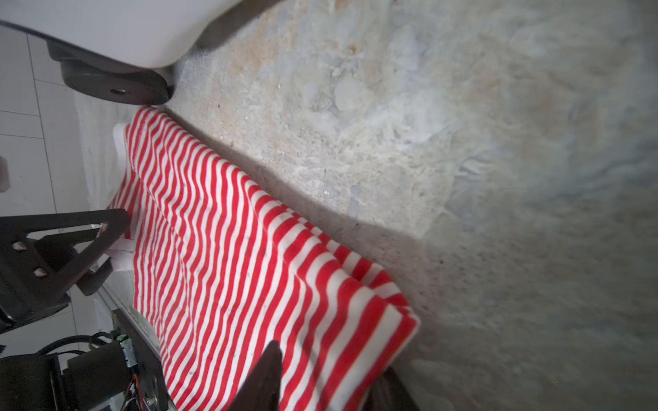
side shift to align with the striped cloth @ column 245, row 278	4.1cm to the left
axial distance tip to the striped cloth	4.7cm
